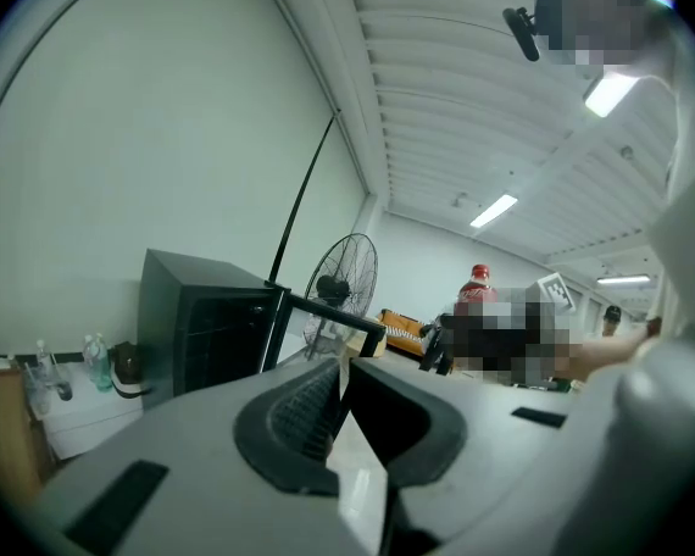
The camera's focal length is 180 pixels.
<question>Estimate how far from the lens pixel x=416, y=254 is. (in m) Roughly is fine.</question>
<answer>~3.7 meters</answer>
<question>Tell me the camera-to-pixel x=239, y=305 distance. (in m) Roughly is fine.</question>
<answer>~0.6 meters</answer>
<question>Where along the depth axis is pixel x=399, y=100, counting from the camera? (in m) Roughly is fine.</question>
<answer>~1.3 meters</answer>
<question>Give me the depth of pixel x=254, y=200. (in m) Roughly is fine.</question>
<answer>~1.0 meters</answer>
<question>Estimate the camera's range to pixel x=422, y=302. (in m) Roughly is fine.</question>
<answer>~3.7 meters</answer>
